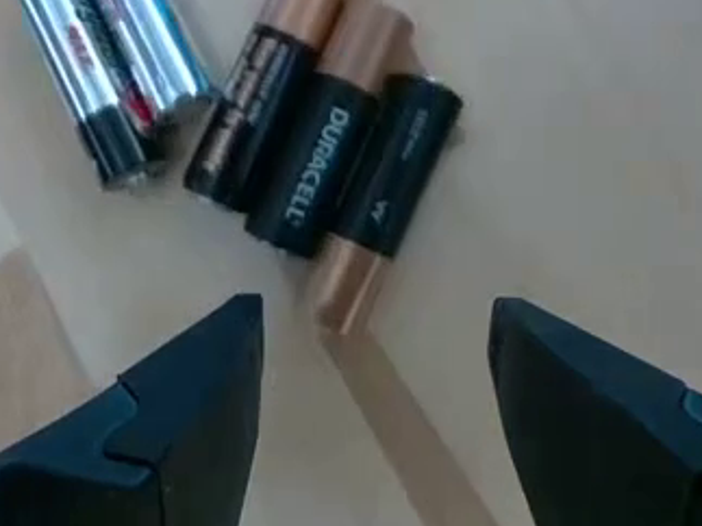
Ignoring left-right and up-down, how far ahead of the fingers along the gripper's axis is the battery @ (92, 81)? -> About 0.032 meters.
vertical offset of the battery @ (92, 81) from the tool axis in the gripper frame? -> 0.034 meters up.
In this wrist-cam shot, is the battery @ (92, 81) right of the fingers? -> no
